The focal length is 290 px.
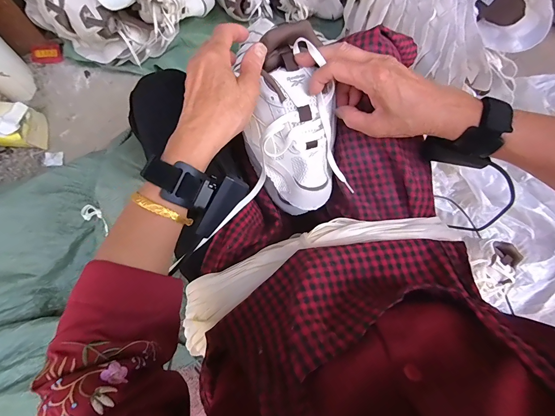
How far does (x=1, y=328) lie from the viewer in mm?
572

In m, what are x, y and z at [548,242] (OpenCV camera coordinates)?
(0.683, 0.087, 0.737)

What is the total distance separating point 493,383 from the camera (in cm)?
17.3

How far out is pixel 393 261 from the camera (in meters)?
0.304

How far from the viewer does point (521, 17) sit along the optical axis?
26.57 inches

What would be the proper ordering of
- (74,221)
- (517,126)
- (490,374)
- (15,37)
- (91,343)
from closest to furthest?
(490,374), (91,343), (517,126), (74,221), (15,37)

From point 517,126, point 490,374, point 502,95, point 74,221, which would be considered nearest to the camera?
point 490,374

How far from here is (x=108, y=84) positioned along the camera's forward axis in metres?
0.851

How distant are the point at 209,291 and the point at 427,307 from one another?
234 millimetres

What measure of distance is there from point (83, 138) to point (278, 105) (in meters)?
0.780

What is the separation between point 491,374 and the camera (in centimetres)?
18.0

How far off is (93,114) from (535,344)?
1.027m

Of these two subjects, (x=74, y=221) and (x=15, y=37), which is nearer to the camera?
(x=74, y=221)

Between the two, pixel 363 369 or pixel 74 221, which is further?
pixel 74 221

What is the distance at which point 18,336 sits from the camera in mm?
563

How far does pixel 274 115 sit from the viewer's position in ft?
1.096

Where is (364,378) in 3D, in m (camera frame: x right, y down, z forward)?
(0.058, 0.115, 0.198)

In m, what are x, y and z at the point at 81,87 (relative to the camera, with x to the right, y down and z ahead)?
(-0.581, -0.359, 0.868)

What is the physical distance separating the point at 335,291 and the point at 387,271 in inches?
2.50

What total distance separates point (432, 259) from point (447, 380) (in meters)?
0.147

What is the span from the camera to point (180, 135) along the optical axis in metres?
0.261

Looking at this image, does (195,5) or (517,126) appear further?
(195,5)

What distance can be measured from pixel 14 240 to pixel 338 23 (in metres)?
0.992
